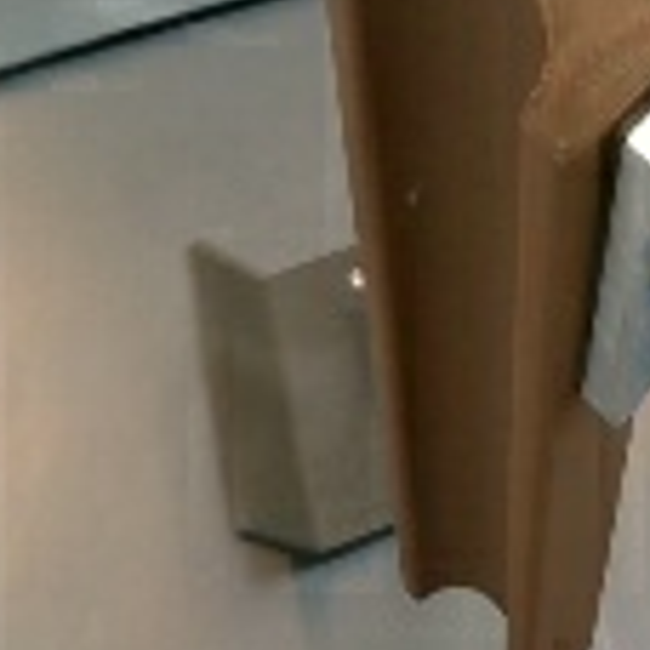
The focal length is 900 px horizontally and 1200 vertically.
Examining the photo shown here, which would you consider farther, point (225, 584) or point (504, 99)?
point (225, 584)

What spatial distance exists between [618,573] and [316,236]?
0.652 feet

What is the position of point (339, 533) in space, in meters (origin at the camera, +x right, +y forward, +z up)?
(0.007, 0.368, -0.065)

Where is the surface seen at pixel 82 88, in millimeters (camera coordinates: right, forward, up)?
(-136, 542, 101)

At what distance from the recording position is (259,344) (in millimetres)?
412

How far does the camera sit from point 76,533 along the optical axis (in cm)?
39.7

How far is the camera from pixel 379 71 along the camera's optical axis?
0.454 ft

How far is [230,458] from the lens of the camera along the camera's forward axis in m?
0.36

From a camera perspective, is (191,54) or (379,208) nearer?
(379,208)

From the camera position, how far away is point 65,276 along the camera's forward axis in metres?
0.47

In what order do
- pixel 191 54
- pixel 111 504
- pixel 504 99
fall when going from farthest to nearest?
pixel 191 54
pixel 111 504
pixel 504 99

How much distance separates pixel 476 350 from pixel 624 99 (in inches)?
3.01

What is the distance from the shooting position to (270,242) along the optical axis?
1.517ft

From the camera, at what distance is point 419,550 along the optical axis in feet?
0.73

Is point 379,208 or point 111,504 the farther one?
point 111,504

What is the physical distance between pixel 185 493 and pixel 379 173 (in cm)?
26.8

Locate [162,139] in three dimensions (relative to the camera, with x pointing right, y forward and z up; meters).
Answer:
(-0.087, 0.511, 0.075)

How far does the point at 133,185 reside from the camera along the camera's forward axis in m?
0.50

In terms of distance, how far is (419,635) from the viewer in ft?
1.14

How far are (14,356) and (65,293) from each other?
3.4cm

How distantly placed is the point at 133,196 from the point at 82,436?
114 mm

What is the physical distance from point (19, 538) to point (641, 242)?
1.138 feet

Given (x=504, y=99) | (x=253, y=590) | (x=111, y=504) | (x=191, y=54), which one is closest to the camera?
(x=504, y=99)
